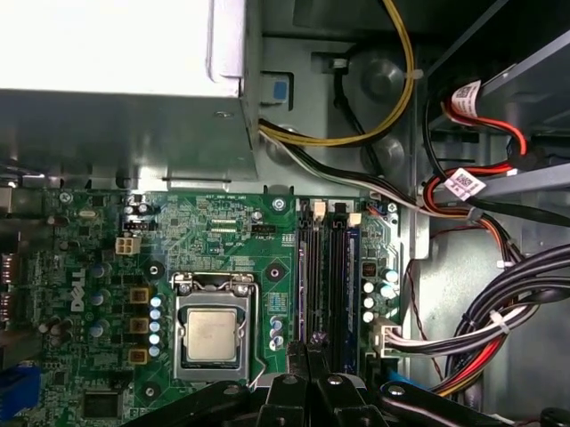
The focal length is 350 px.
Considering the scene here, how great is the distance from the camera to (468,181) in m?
0.154

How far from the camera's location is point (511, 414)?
245mm

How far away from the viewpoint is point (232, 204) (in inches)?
8.81

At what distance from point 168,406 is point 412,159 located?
0.680 feet

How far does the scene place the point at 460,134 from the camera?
236 millimetres

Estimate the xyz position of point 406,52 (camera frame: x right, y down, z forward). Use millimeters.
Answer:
(62, -84, 178)

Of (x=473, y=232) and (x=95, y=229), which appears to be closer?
(x=95, y=229)

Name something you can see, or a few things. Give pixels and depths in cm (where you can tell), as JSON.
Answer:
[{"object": "cables", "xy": [499, 330]}, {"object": "CPU", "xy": [211, 334], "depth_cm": 21.4}]

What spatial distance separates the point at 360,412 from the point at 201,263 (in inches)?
6.09

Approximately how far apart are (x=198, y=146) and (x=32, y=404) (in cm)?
19.7

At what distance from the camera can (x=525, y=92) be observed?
167mm

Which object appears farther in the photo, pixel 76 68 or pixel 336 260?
pixel 336 260

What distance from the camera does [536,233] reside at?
185 mm

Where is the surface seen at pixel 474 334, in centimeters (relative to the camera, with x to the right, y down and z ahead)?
(9.5, 5.8, 17.5)

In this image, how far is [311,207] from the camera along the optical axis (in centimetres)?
22.5

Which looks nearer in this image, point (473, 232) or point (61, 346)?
point (61, 346)

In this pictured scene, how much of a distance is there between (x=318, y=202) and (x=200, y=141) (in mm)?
97

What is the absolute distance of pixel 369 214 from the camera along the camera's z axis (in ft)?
0.747
